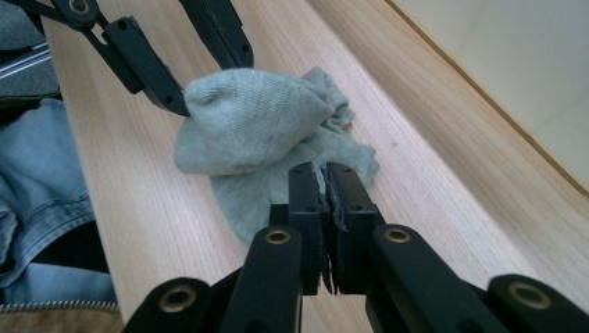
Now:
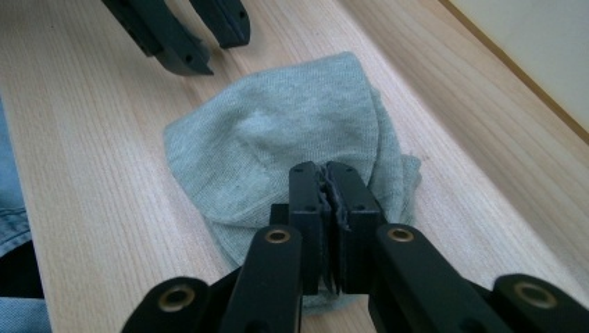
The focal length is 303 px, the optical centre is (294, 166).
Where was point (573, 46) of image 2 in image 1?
[496, 59]
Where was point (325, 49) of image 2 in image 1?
[317, 62]
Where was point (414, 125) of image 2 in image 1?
[386, 120]
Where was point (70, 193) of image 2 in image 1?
[120, 176]
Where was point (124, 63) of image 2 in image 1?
hidden
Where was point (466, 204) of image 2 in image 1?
[424, 179]
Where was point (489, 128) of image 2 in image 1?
[444, 121]
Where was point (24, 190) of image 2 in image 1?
[85, 174]
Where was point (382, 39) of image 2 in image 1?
[362, 54]
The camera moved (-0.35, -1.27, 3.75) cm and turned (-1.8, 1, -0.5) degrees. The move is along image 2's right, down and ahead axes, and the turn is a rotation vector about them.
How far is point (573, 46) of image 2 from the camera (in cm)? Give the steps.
In image 1: (496, 59)
Lens distortion: small
With the camera's turn undone = (496, 59) rotated by (1.8, -1, 0.5) degrees = (492, 51)
Shift in x = 492 - 573 = -81 px
Pixels from centre = 492 - 294 = 198 px
Depth = (focal length * move right - pixels from centre * move ahead) / shift = (303 * (-0.35) - 198 * 3.75) / (-81) = (-106.05 - 742.5) / (-81) = -848.55 / (-81) = 10.5 cm
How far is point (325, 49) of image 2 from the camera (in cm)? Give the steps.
In image 1: (317, 62)
Lens distortion: small
With the camera's turn undone = (317, 62) rotated by (1.8, -1, 0.5) degrees = (313, 52)
Shift in x = 313 - 325 = -12 px
Pixels from centre = 313 - 294 = 19 px
Depth = (focal length * move right - pixels from centre * move ahead) / shift = (303 * (-0.35) - 19 * 3.75) / (-12) = (-106.05 - 71.25) / (-12) = -177.3 / (-12) = 14.8 cm
